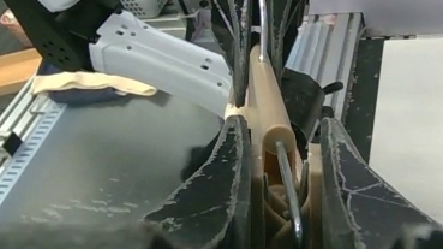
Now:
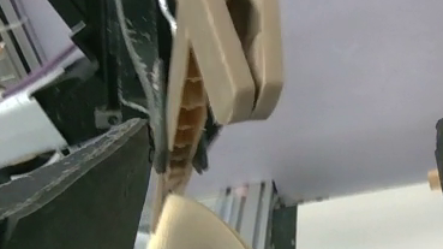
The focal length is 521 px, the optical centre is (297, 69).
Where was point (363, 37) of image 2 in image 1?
out of view
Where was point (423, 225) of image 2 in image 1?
out of view
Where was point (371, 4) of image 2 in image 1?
out of view
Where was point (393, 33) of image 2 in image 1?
out of view
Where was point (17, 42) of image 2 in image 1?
out of view
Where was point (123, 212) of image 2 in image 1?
on the gripper
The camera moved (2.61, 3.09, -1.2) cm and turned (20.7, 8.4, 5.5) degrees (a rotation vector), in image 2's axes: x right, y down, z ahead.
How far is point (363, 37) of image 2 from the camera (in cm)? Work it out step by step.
Same point in image 1: out of view, so can't triangulate
Depth ≈ 74.9 cm
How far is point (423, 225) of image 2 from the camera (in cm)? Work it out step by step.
Same point in image 1: out of view, so can't triangulate
Depth ≈ 68.9 cm
